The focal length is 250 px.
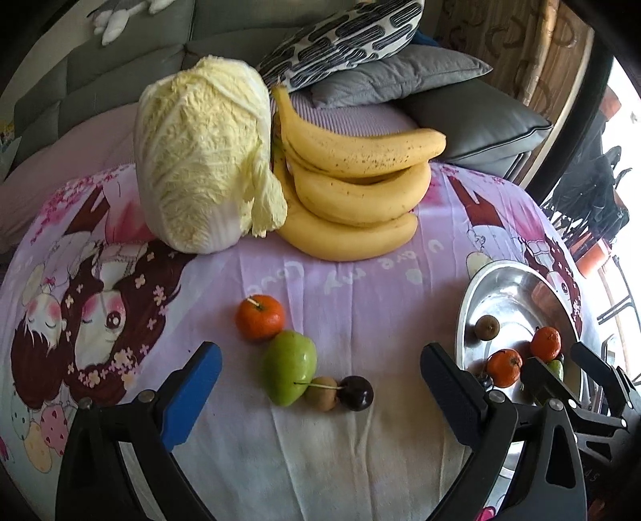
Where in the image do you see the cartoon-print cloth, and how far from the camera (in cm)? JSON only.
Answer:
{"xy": [361, 289], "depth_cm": 22.2}

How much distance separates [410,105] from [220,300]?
57.2 centimetres

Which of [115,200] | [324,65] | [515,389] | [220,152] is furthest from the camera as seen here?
[324,65]

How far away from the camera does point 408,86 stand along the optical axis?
1.237 feet

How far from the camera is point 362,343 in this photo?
0.637 feet

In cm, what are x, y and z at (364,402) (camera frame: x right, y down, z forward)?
(3.2, 8.9, 15.5)

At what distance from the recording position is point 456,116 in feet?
1.188

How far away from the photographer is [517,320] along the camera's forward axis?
217 mm

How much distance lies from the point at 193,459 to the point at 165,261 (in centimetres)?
18.5

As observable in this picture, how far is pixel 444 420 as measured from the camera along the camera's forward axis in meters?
0.161

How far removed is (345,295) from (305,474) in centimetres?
15.4

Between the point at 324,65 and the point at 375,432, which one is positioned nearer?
the point at 375,432

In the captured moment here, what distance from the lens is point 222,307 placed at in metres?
0.196

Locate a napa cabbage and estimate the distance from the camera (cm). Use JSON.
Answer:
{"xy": [204, 152], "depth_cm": 11.7}

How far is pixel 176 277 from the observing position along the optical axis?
207 mm

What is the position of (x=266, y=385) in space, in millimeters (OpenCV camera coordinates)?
(-36, 75, 153)

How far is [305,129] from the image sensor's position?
165 mm

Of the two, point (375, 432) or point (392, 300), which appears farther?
point (392, 300)

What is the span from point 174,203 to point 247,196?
0.053 m
